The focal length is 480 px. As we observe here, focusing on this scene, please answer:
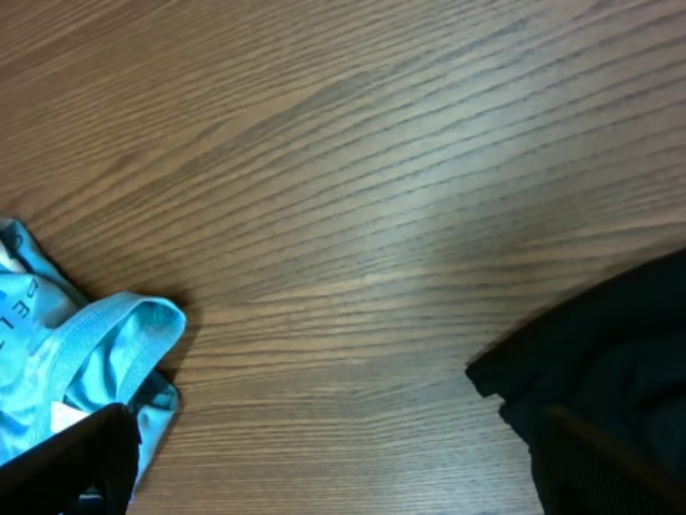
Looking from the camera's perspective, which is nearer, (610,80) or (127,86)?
(610,80)

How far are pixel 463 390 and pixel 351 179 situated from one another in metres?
0.147

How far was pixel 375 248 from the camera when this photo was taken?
0.297 metres

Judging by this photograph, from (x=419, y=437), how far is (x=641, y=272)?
162 millimetres

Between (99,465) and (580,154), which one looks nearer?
(99,465)

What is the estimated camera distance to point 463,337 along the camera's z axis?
11.44 inches

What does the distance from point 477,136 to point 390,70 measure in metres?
0.064

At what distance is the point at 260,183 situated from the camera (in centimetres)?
31.1

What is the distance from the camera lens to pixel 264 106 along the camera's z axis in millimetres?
303

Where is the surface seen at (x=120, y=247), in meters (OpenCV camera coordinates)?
(-0.164, -0.008, 0.349)

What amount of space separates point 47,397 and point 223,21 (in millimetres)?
268

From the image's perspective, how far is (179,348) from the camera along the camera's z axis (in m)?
0.349

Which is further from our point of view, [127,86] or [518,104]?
[127,86]

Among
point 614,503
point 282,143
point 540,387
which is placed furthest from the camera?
point 282,143

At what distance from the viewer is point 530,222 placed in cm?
27.1

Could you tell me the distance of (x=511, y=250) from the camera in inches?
10.86

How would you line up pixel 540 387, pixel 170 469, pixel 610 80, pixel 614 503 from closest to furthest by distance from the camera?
pixel 614 503 → pixel 610 80 → pixel 540 387 → pixel 170 469

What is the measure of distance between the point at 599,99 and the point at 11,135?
16.00 inches

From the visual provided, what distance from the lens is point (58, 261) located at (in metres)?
0.367

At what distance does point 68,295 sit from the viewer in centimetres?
35.1

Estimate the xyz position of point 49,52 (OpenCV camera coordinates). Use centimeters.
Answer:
(-21.3, -14.9, 34.0)

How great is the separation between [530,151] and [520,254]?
0.190 feet

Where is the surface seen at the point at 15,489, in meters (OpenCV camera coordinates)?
(-0.042, 0.030, 0.060)
